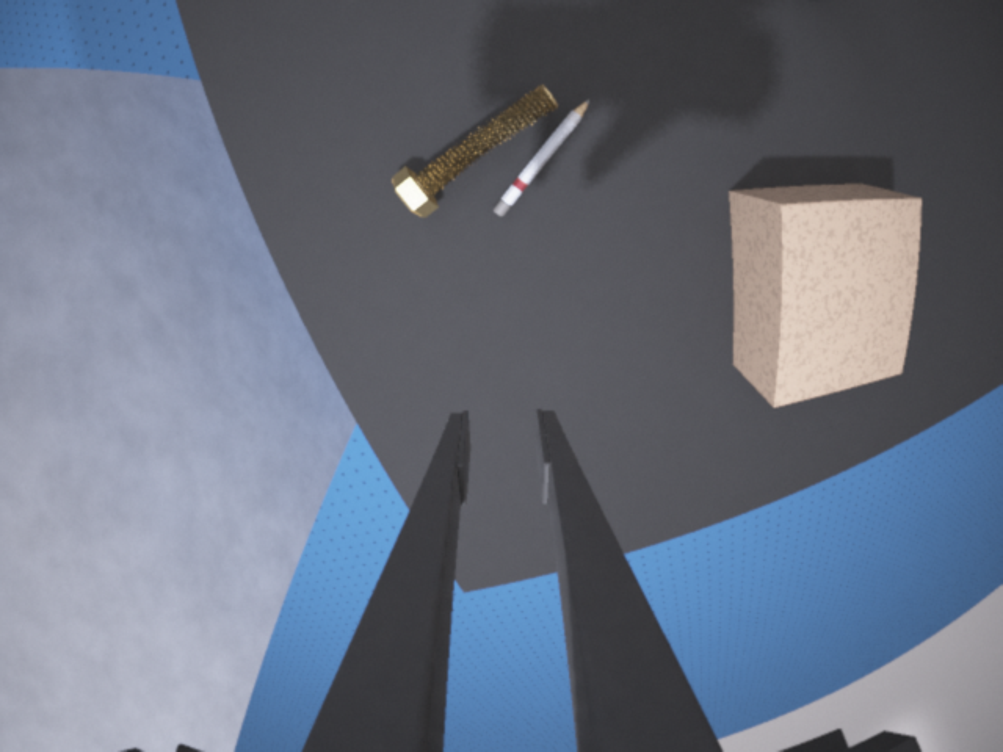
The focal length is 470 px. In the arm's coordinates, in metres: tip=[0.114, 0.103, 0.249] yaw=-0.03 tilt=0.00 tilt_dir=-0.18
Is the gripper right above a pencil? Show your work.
Pencil: at (539, 160)
Spot straight below the gripper: (498, 276)
Offset right in the image ≈ 0.029 m
Offset up in the image ≈ 0.084 m
Image right, in the arm's axes = (cos(yaw), sin(yaw)) = (cos(-0.03), sin(-0.03)) = (1.000, -0.030)
Image up, in the arm's axes = (-sin(yaw), cos(yaw)) = (0.030, 1.000)
Move = offset right × image right + offset up × image up = 0.029 × (1.000, -0.030) + 0.084 × (0.030, 1.000) = (0.032, 0.083) m
Goal = tip + move = (0.114, 0.103) + (0.032, 0.083) = (0.146, 0.186) m
Length of the move = √(0.032² + 0.083²) = 0.089 m
Lined up (within 0.02 m)? 0.089 ≥ 0.02, so no
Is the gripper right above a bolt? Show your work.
Bolt: at (456, 160)
Spot straight below the gripper: (498, 276)
Offset right in the image ≈ -0.025 m
Offset up in the image ≈ 0.085 m
Image right, in the arm's axes = (cos(yaw), sin(yaw)) = (cos(-0.03), sin(-0.03)) = (1.000, -0.030)
Image up, in the arm's axes = (-sin(yaw), cos(yaw)) = (0.030, 1.000)
Move = offset right × image right + offset up × image up = -0.025 × (1.000, -0.030) + 0.085 × (0.030, 1.000) = (-0.022, 0.086) m
Goal = tip + move = (0.114, 0.103) + (-0.022, 0.086) = (0.092, 0.189) m
Length of the move = √((-0.022)² + 0.086²) = 0.089 m
Lined up (within 0.02 m)? 0.089 ≥ 0.02, so no
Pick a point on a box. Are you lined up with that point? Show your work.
Box: at (821, 287)
Spot straight below the gripper: (498, 276)
Offset right in the image ≈ 0.218 m
Offset up in the image ≈ 0.019 m, ignoring height (the point only appears below the landing spot because of the viewpoint)
Image right, in the arm's axes = (cos(yaw), sin(yaw)) = (cos(-0.03), sin(-0.03)) = (1.000, -0.030)
Image up, in the arm's axes = (-sin(yaw), cos(yaw)) = (0.030, 1.000)
Move = offset right × image right + offset up × image up = 0.218 × (1.000, -0.030) + 0.019 × (0.030, 1.000) = (0.219, 0.012) m
Goal = tip + move = (0.114, 0.103) + (0.219, 0.012) = (0.333, 0.115) m
Length of the move = √(0.219² + 0.012²) = 0.219 m
Lined up (within 0.02 m)? 0.219 ≥ 0.02, so no
